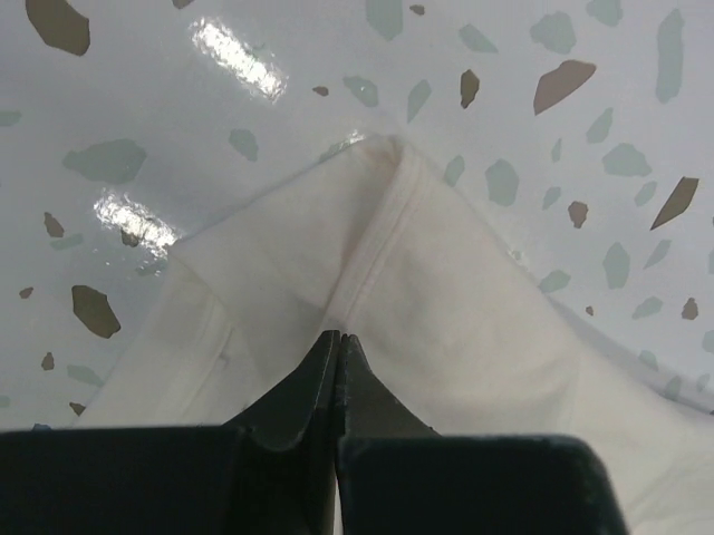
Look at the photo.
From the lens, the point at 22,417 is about 15.8 cm away.
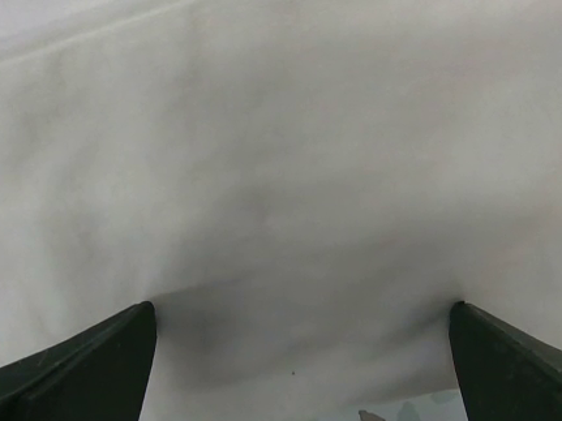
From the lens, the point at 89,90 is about 13.5 cm away.
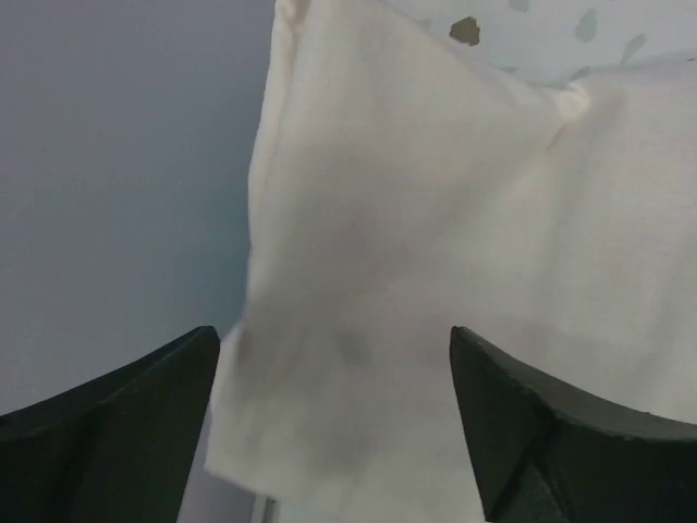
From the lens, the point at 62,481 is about 6.8 cm away.
